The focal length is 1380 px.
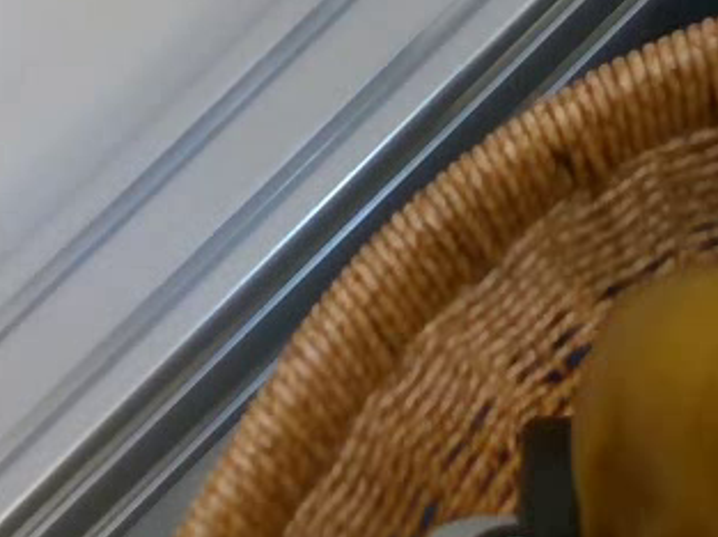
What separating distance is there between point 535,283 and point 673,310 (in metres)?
0.133

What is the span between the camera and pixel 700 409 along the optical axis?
14.6 cm

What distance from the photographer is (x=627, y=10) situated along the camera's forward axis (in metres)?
0.431

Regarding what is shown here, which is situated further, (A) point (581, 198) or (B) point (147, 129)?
(B) point (147, 129)

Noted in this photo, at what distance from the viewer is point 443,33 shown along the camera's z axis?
42.4 centimetres

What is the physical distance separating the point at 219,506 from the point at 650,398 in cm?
14.6

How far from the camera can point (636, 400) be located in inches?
5.99

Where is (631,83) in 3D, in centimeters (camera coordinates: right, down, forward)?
(5.5, -3.8, 27.7)

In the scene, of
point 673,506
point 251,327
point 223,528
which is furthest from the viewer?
point 251,327

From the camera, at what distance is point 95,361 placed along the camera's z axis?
416 mm

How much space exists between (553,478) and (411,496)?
0.134 m

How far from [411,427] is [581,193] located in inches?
2.39

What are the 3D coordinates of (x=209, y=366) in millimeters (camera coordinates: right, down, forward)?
(-43, 28, 408)

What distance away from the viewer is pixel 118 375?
0.410 m

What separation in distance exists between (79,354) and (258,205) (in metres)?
0.068

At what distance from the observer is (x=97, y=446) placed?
15.96 inches

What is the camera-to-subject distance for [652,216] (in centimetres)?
28.9

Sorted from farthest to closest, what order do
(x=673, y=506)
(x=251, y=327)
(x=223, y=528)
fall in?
(x=251, y=327) > (x=223, y=528) > (x=673, y=506)

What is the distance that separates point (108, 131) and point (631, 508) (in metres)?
0.328

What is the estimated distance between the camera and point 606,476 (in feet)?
0.505

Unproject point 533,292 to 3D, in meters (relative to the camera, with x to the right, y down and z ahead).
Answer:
(0.037, 0.005, 0.292)

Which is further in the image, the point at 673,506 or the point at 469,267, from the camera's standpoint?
the point at 469,267

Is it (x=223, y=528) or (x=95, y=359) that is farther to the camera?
(x=95, y=359)
